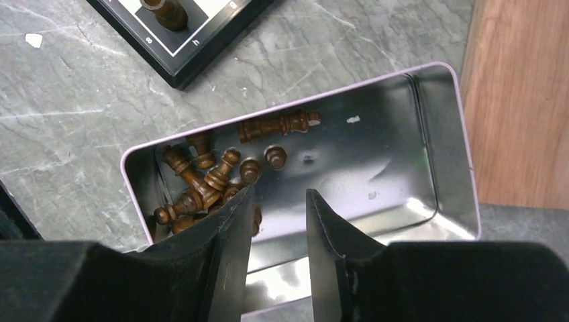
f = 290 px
Input: Out of point <204, 264> and the pink tin at <429, 134>, which is closer in?
Options: the pink tin at <429, 134> | point <204, 264>
Output: point <204, 264>
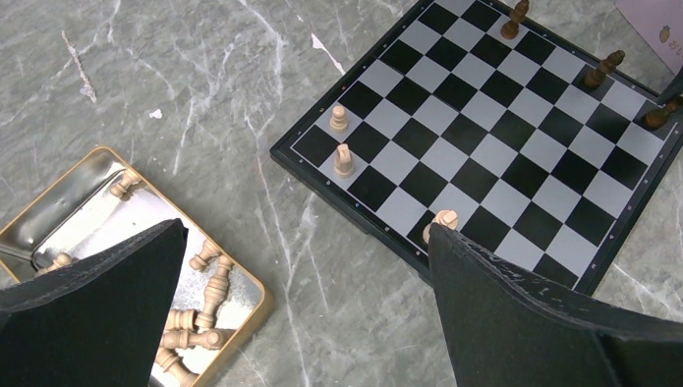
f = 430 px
Input: Out of the gold tin at <46, 197> and point <99, 20>, which is closer in?
Options: the gold tin at <46, 197> | point <99, 20>
Output: the gold tin at <46, 197>
